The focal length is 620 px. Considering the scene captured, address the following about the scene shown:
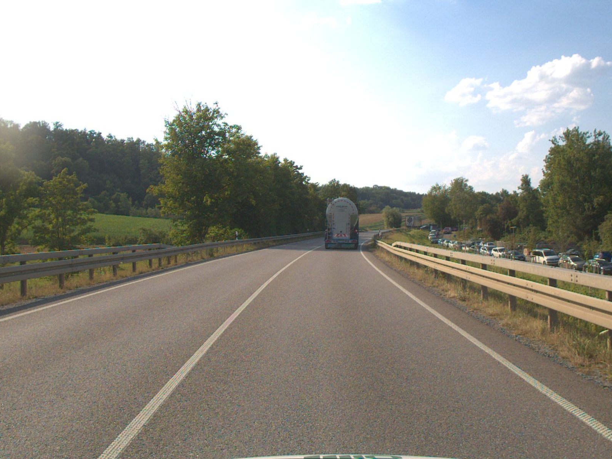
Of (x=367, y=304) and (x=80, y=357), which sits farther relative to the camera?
(x=367, y=304)

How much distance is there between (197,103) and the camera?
5764 centimetres

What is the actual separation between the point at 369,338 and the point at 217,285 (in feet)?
26.0

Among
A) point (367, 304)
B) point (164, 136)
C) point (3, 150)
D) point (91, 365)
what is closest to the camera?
point (91, 365)

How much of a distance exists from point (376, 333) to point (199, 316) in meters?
3.16

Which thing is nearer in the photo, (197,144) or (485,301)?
(485,301)

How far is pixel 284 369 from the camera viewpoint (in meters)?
6.69

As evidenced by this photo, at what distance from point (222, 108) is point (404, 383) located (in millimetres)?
52879

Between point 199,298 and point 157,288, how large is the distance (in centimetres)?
269

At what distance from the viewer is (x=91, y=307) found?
38.0ft

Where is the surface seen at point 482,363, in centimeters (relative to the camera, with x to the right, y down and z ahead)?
(200, 144, 694)

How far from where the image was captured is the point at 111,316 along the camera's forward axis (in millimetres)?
10315

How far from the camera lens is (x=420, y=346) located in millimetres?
7890

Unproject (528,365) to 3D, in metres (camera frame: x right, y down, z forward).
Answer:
(2.51, 1.46, 6.91)

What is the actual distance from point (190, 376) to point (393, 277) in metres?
13.3

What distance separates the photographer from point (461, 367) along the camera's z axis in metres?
6.79

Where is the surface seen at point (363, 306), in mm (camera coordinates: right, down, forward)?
(1096, 1409, 11827)

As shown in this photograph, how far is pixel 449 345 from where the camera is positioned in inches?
312

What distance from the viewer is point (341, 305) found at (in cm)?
1208

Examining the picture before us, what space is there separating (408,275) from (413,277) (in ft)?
2.40

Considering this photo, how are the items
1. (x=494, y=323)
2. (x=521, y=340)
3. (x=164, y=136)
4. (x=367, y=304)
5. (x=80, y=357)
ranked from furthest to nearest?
(x=164, y=136) → (x=367, y=304) → (x=494, y=323) → (x=521, y=340) → (x=80, y=357)

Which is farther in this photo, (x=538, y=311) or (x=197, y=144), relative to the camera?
(x=197, y=144)

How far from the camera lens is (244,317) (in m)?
10.2
